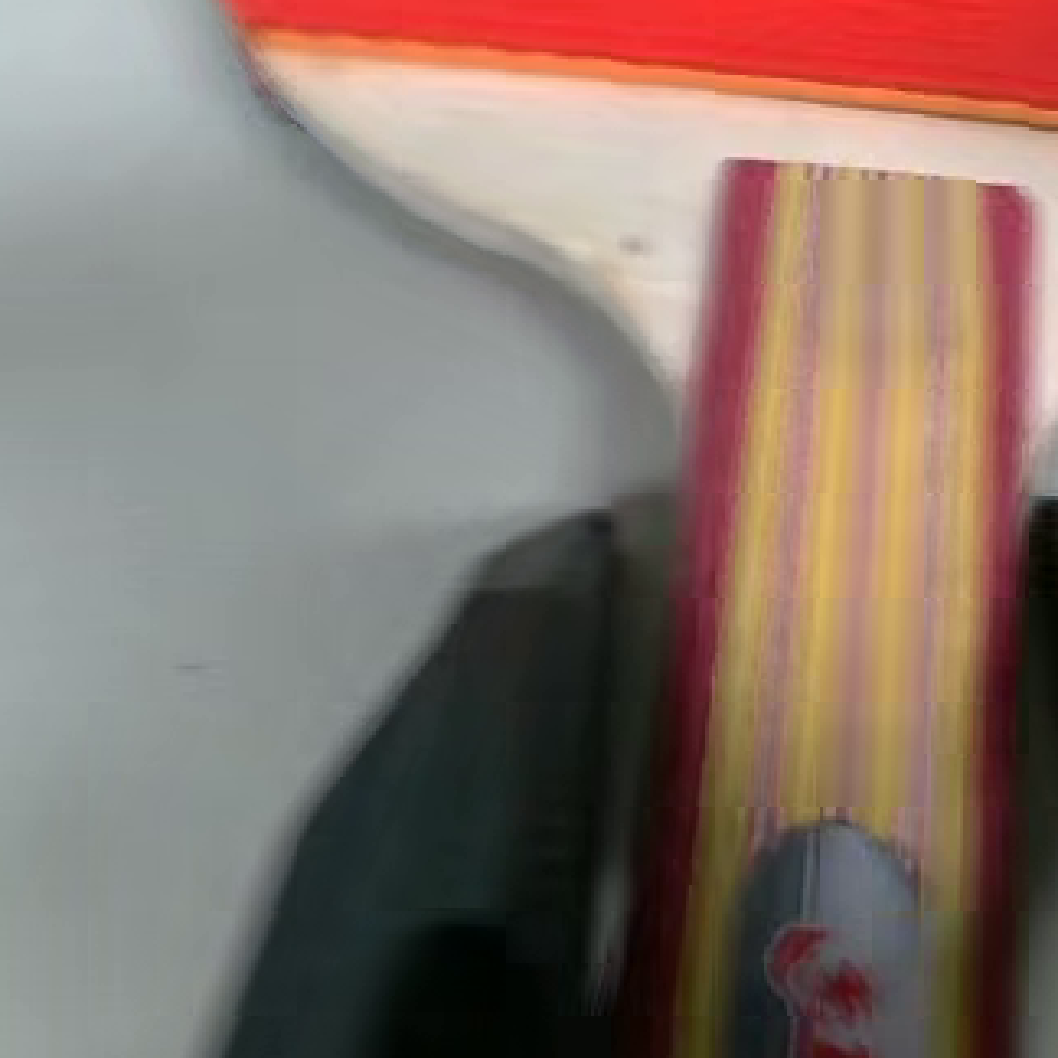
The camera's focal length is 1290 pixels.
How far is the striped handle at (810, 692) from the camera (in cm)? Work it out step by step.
Actual size ≈ 2.2 cm
Endpoints: (673, 690), (1010, 695)
Size in the image = √((1010 - 673)² + (695 - 690)²) = 337 px
Distance = focal length × actual size / size in the image = 1290 × 2.2 / 337 = 8.4 cm
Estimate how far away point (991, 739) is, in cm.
8.3
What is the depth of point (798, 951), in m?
0.076
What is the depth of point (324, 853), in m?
0.064
